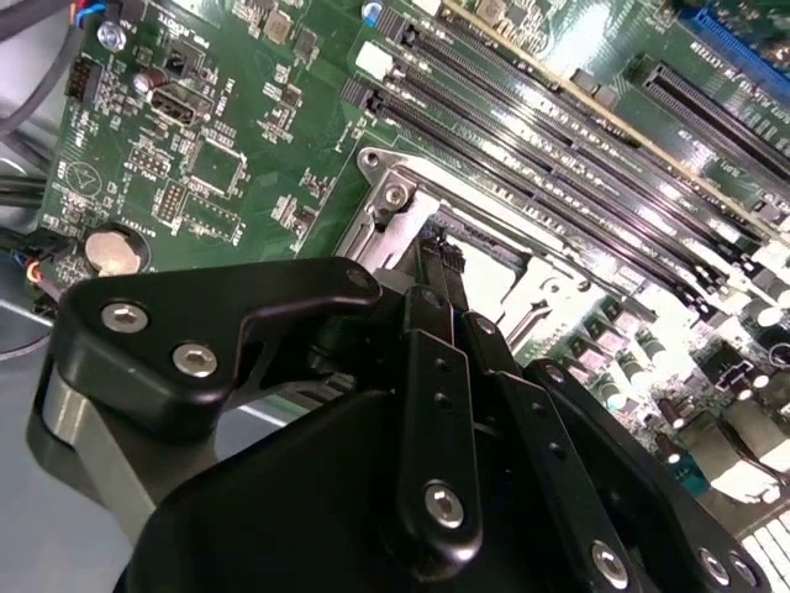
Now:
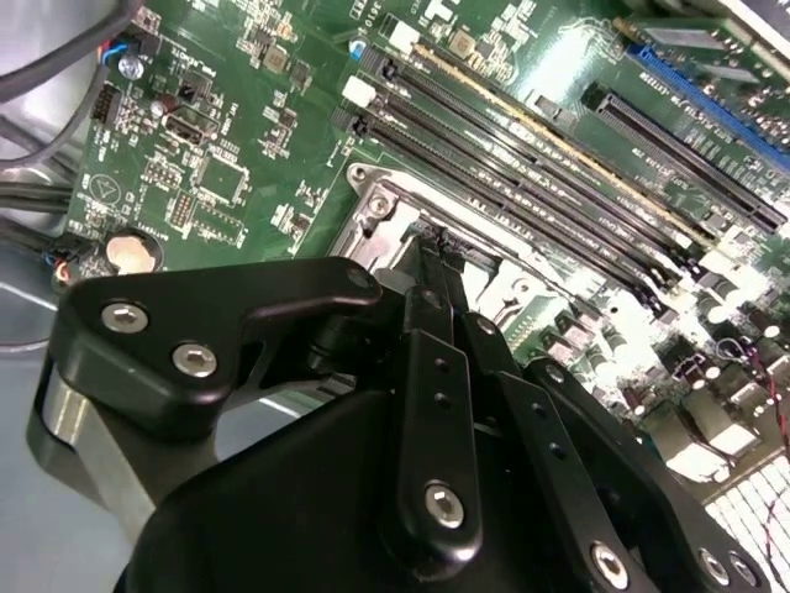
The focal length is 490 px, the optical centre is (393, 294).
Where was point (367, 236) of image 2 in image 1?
[379, 230]
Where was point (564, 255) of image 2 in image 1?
[599, 251]
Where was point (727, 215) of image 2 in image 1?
[782, 205]
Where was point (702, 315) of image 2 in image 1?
[749, 318]
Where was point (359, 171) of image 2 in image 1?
[372, 156]
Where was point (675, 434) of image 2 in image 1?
[718, 449]
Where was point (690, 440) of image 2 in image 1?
[737, 457]
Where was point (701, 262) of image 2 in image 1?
[754, 258]
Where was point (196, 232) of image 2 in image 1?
[187, 228]
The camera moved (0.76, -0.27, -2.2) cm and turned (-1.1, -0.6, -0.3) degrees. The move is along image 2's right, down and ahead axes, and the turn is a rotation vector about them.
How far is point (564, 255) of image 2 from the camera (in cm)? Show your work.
Match in image 1: (599, 251)
Lens distortion: small
With the camera's turn undone = (599, 251) rotated by (1.1, 0.6, 0.3) degrees = (606, 242)
Disparity in x = 606 - 564 = 42 px
Pixels from centre = 606 - 393 = 213 px
Depth = (focal length · move right - pixels from centre · move ahead) / disparity = (490 · 0.76 - 213 · (-2.2)) / 42 = (372.4 - (-468.6)) / 42 = 841 / 42 = 20.0 cm
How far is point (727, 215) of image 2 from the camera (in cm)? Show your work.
Match in image 1: (782, 205)
Lens distortion: small
With the camera's turn undone = (782, 205) rotated by (1.1, 0.6, 0.3) degrees = (792, 197)
Disparity in x = 792 - 727 = 65 px
Pixels from centre = 792 - 393 = 399 px
Depth = (focal length · move right - pixels from centre · move ahead) / disparity = (490 · 0.76 - 399 · (-2.2)) / 65 = (372.4 - (-877.8)) / 65 = 1250.2 / 65 = 19.2 cm
